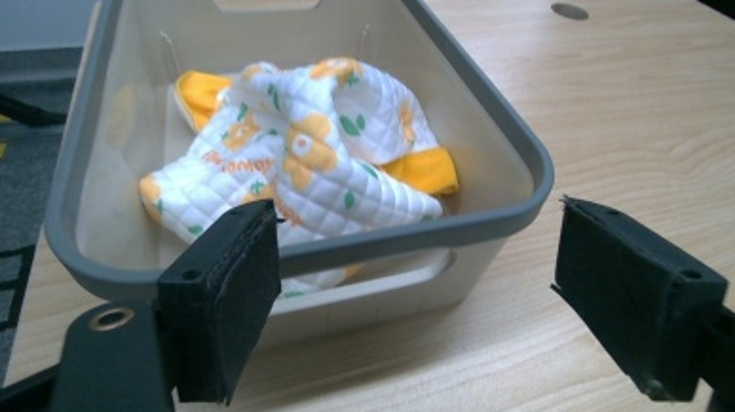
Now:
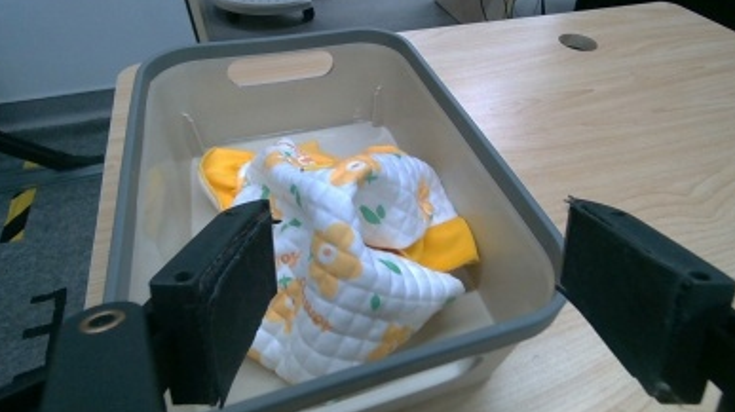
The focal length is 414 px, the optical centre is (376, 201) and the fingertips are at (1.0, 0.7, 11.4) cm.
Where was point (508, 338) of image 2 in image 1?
[483, 232]
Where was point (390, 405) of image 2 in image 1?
[359, 305]
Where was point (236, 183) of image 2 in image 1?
[214, 105]
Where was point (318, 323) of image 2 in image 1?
[288, 218]
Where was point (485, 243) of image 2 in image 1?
[465, 173]
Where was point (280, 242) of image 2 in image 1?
[255, 149]
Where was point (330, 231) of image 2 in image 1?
[305, 121]
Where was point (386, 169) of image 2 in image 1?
[368, 75]
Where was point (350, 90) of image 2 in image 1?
[338, 27]
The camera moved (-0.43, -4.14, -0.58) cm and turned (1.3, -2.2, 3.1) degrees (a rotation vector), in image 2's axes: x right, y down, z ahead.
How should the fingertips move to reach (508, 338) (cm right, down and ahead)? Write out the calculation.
Match in image 1: (483, 232)
Lens distortion: small
Without the rotation = (483, 232) rotated by (-1.3, 2.2, -3.1) degrees = (502, 236)
Parallax in y = 236 - 338 = -102 px
Pixels from centre = 236 - 201 = 35 px
Depth = (focal length · move down - pixels from centre · move ahead) / parallax = (414 · (-4.14) - 35 · (-0.58)) / (-102) = (-1713.96 - (-20.3)) / (-102) = -1693.66 / (-102) = 16.6 cm
Right of the camera = (x - centre x) · depth / focal length = (508 - 376) · 16.6 / 414 = 5.3 cm
Down from the camera = (y - centre y) · depth / focal length = (338 - 201) · 16.6 / 414 = 5.5 cm
From the fingertips = (right, down, depth) - fingertips = (5.3, 5.5, 16.6) - (1.0, 0.7, 11.4) = (4.3, 4.8, 5.2) cm
Would the fingertips close on that exact spot? no
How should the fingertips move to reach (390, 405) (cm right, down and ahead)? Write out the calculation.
Match in image 1: (359, 305)
Lens distortion: small
Without the rotation = (359, 305) rotated by (-1.3, 2.2, -3.1) degrees = (381, 315)
Parallax in y = 315 - 405 = -90 px
Pixels from centre = 315 - 201 = 114 px
Depth = (focal length · move down - pixels from centre · move ahead) / parallax = (414 · (-4.14) - 114 · (-0.58)) / (-90) = (-1713.96 - (-66.12)) / (-90) = -1647.84 / (-90) = 18.3 cm
Right of the camera = (x - centre x) · depth / focal length = (390 - 376) · 18.3 / 414 = 0.6 cm
Down from the camera = (y - centre y) · depth / focal length = (405 - 201) · 18.3 / 414 = 9.0 cm
From the fingertips = (right, down, depth) - fingertips = (0.6, 9.0, 18.3) - (1.0, 0.7, 11.4) = (-0.4, 8.3, 6.9) cm
Would the fingertips close on that exact spot? no
